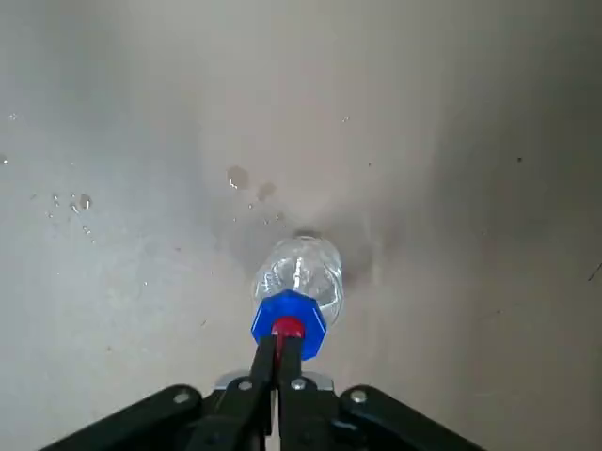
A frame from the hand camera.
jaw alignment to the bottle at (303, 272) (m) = 0.009 right; 0.020 up
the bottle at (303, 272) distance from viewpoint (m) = 0.219
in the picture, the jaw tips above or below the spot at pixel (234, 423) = above
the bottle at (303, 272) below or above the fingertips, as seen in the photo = above
